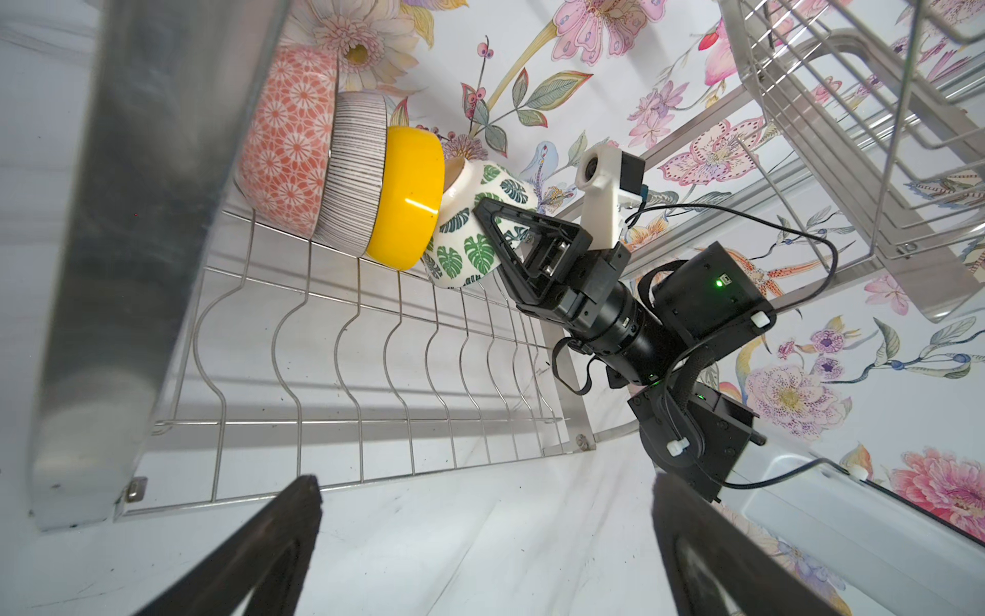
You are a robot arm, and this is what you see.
how far left or right do the fingers have to go to be in line with the yellow bowl at column 407, row 202
Report lengths in cm. Answer in a sentence. -> That's 5.6 cm left.
For the leaf bowl at column 469, row 251, what's the left/right correction for the gripper in cm? Tell me briefly. -> Roughly 1.4 cm left.
To aim at the yellow bowl at column 407, row 202, must I shift up or down in what my camera sees? Tell me briefly. -> Up, in the camera frame.
Quick check: fingertips to the yellow bowl at column 407, row 202, along the approach axis, how far in cm? Tell me briefly. -> About 18.2 cm, forward only.
